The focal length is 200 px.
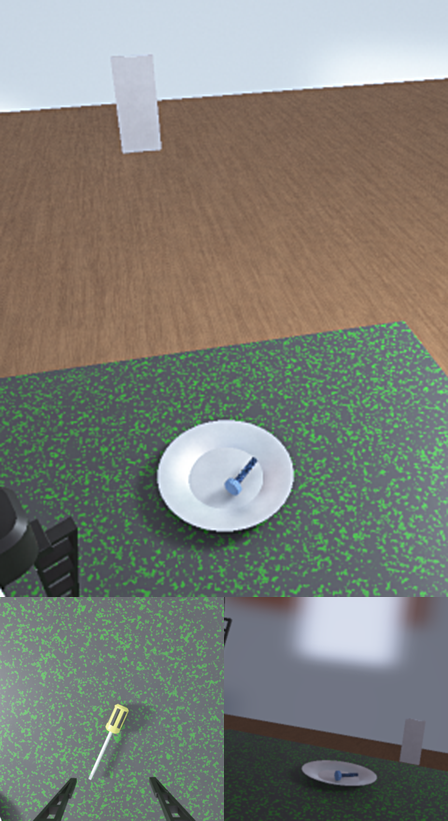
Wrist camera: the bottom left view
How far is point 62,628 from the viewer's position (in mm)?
306

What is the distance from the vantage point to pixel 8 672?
0.313m

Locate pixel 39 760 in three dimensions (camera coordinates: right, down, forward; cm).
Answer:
(-12.0, 8.4, 32.4)

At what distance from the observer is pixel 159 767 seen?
0.321 metres

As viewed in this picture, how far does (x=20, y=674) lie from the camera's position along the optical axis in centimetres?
31.3

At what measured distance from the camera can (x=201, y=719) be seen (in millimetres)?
314

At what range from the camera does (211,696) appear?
12.22 inches

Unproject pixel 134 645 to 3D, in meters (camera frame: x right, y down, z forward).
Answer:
(0.035, -0.099, 0.306)

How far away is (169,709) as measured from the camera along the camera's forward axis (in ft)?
1.028

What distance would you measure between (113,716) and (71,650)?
12.4 cm

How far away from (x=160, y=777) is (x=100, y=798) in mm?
106

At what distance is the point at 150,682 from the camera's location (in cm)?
31.0

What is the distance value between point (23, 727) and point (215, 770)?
1.051 feet

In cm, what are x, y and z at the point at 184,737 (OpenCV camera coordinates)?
(11.8, 4.6, 31.7)

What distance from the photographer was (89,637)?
0.306m
